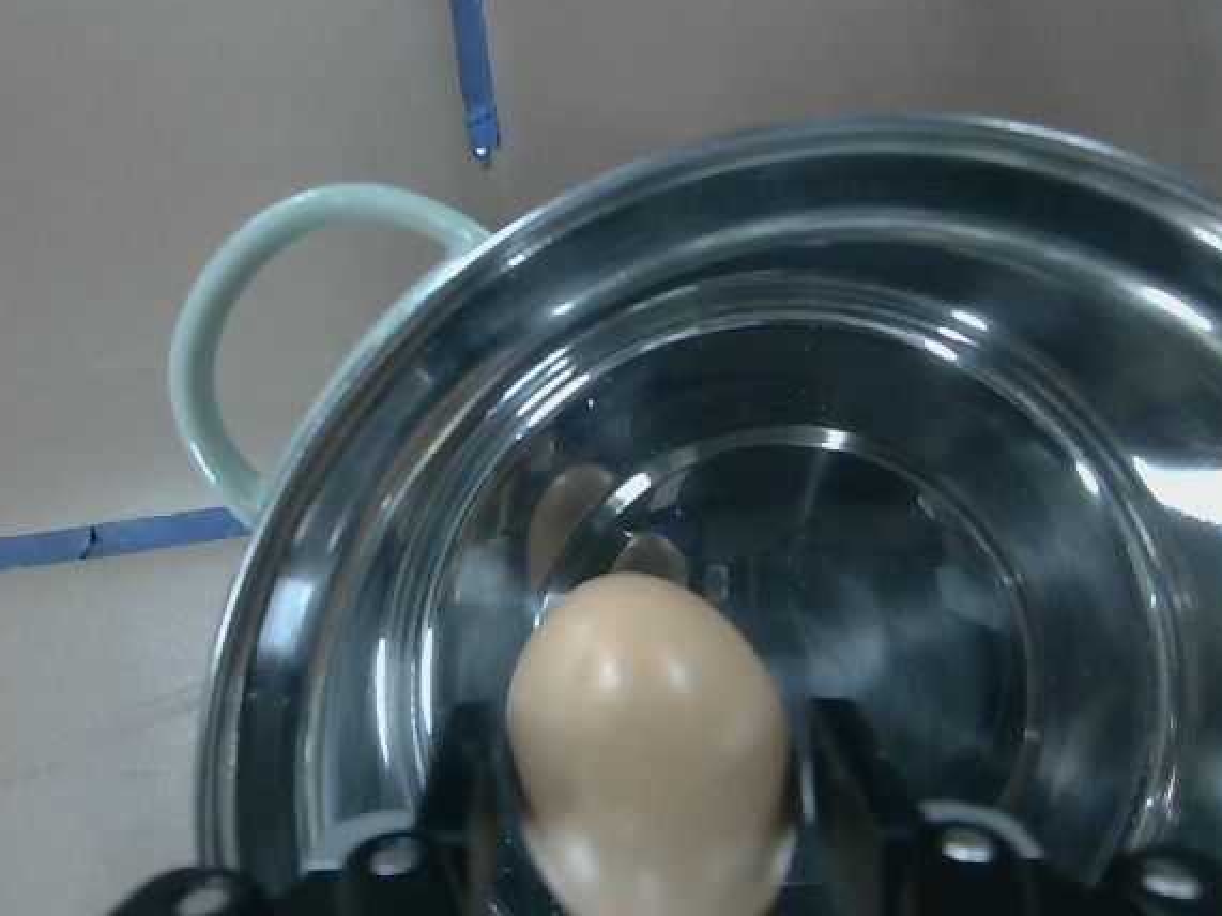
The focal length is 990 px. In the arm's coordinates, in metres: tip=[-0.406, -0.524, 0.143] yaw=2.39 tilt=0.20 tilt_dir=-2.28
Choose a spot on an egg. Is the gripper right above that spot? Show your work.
Egg: at (647, 724)
Spot straight below the gripper: (647, 762)
Offset right in the image ≈ 0.000 m
Offset up in the image ≈ 0.006 m
Image right, in the arm's axes = (cos(yaw), sin(yaw)) = (cos(2.39), sin(2.39)) = (-0.731, 0.683)
Image up, in the arm's axes = (-sin(yaw), cos(yaw)) = (-0.683, -0.731)
Move = offset right × image right + offset up × image up = 0.000 × (-0.731, 0.683) + 0.006 × (-0.683, -0.731) = (-0.004, -0.004) m
Target = tip + move = (-0.406, -0.524) + (-0.004, -0.004) = (-0.410, -0.528) m
Length of the move = √((-0.004)² + (-0.004)²) = 0.006 m
Lined up (within 0.02 m)? 0.006 < 0.02, so yes
